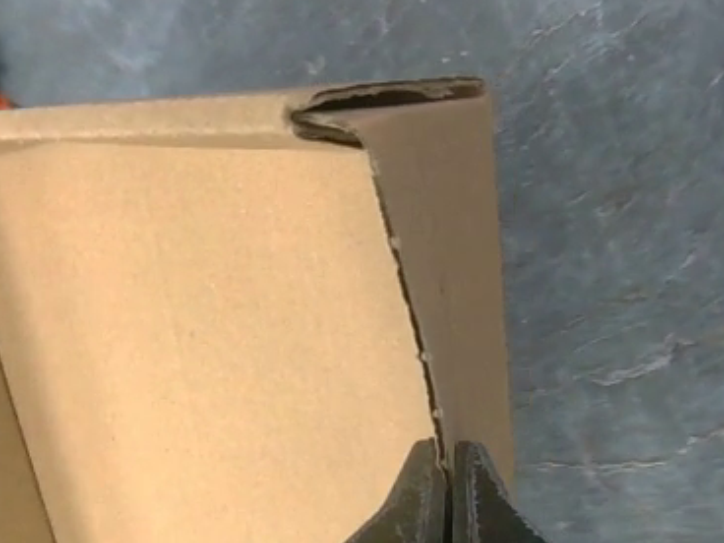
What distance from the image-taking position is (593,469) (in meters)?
0.333

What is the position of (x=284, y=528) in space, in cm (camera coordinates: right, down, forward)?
(-2.2, 7.3, 21.6)

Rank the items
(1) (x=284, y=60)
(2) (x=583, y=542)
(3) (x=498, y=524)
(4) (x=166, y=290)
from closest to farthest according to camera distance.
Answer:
1. (3) (x=498, y=524)
2. (4) (x=166, y=290)
3. (2) (x=583, y=542)
4. (1) (x=284, y=60)

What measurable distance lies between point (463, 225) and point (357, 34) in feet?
0.919

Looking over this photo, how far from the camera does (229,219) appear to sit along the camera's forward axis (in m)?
0.199

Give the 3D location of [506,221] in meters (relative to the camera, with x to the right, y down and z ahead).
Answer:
(0.068, -0.023, 0.358)

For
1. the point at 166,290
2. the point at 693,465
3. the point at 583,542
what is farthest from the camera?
the point at 583,542

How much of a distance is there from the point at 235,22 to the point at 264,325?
311 mm

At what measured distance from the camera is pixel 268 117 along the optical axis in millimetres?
124

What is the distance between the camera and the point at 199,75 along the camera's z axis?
48.7 cm

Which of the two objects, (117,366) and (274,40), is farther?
(274,40)

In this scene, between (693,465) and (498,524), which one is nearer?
(498,524)

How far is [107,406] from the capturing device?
24.0cm

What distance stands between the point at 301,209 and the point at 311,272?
15 millimetres

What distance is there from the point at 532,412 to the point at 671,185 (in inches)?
4.73

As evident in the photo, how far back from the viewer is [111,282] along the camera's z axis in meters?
0.225

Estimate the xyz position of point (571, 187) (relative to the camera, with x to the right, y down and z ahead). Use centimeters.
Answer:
(9.3, -3.7, 33.8)

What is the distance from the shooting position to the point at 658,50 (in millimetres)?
313

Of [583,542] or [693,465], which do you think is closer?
[693,465]

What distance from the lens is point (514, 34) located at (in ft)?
1.163

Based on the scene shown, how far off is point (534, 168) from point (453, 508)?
266 mm

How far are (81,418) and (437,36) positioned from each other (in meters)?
0.241

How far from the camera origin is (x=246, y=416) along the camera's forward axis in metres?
0.212
